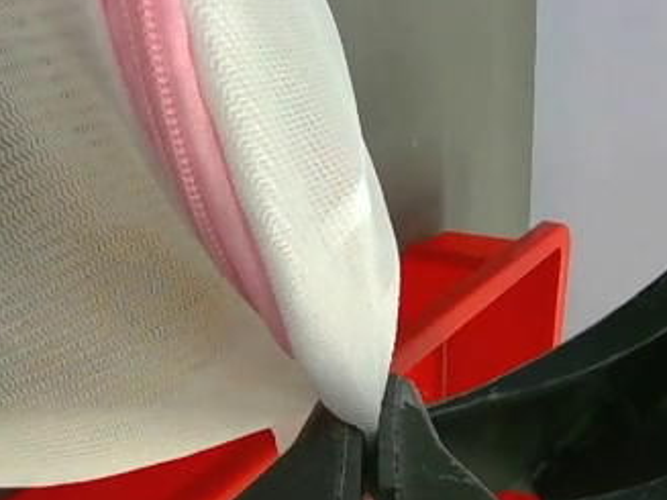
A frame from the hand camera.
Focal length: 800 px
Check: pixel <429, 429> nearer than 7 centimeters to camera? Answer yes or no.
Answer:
no
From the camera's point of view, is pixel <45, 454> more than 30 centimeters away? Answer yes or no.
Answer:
no
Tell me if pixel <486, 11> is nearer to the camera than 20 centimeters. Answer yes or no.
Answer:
no
